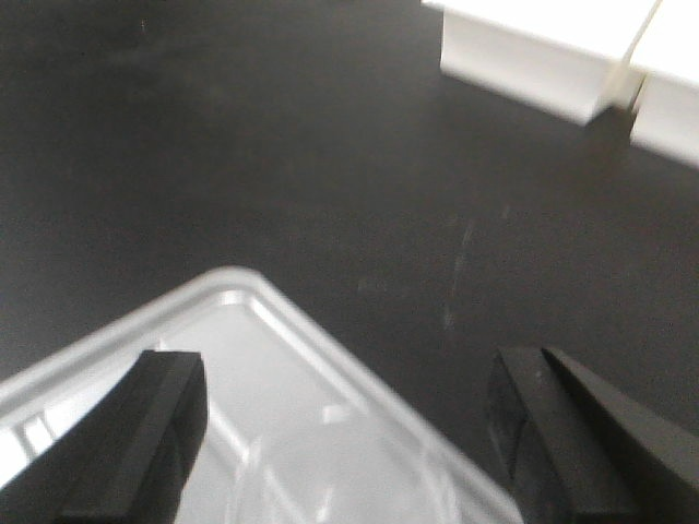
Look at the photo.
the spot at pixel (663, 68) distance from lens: 32.4 centimeters
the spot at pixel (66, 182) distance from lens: 29.6 centimeters
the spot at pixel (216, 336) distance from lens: 21.7 centimeters
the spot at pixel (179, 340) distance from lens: 21.4 centimeters
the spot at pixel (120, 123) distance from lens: 35.3 centimeters
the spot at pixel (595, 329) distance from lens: 24.4 centimeters
